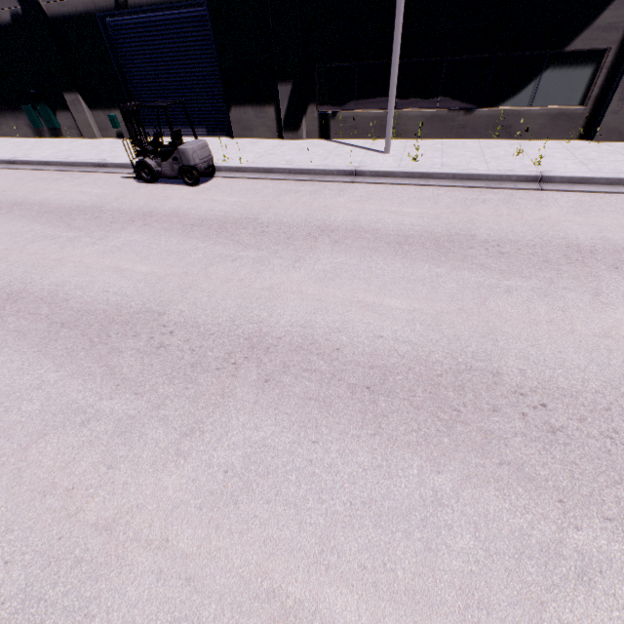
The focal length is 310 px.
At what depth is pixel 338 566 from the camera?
2541mm

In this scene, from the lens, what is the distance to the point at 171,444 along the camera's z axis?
3.43 metres

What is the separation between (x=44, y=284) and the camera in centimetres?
611

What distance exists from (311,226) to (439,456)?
560 centimetres

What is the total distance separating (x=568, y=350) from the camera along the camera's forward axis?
161 inches

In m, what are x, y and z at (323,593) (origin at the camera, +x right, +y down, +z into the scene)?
(0.09, 2.19, 2.43)

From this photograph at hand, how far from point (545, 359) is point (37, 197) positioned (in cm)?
1416

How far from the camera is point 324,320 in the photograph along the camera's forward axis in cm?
483

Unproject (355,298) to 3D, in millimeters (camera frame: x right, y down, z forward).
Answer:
(721, -219, 5188)

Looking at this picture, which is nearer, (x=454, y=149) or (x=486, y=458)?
(x=486, y=458)

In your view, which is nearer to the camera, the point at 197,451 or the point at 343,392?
the point at 197,451

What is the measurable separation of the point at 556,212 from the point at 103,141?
61.5ft

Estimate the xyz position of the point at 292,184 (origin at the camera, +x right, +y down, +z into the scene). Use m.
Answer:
(-0.62, -3.95, 9.68)

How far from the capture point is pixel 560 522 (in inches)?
106

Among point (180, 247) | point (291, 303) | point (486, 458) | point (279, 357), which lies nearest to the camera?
point (486, 458)

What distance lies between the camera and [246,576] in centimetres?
253

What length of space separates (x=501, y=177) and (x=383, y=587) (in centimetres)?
968

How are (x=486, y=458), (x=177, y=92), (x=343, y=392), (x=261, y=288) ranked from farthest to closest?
(x=177, y=92)
(x=261, y=288)
(x=343, y=392)
(x=486, y=458)

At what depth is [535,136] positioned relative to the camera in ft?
35.8

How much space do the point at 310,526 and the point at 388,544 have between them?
68 cm

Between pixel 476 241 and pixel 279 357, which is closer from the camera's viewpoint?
pixel 279 357

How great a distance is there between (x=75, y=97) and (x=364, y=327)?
1878 cm

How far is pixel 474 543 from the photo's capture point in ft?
8.55
